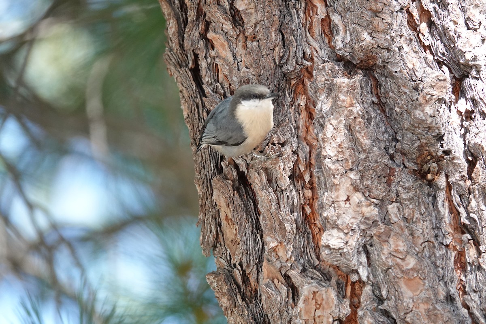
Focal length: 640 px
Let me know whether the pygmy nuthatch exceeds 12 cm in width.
No.
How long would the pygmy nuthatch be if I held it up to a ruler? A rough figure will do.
9 cm.
